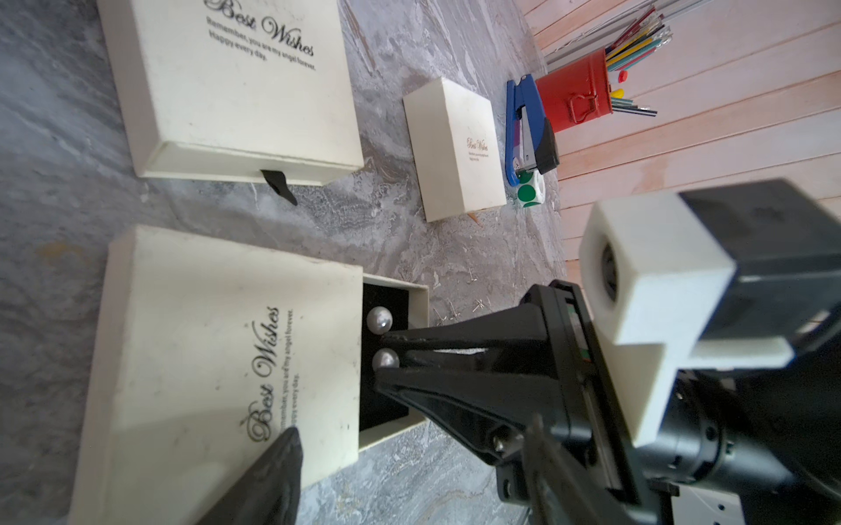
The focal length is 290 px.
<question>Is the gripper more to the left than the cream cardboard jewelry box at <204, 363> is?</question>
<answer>No</answer>
